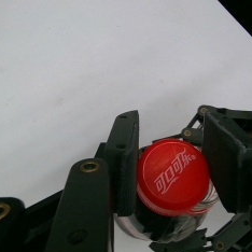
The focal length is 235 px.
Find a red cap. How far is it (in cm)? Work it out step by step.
Position in the image: (171, 176)
Opposite edges: (176, 139), (176, 217)
Size in pixels = 217 - 139 = 78 px
Physical size: about 3.2 cm
Depth = focal length * physical size / size in pixels = 235 * 3.2 / 78 = 9.6 cm
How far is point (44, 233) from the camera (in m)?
0.067
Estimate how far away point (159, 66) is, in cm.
37.5
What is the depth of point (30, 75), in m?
0.306
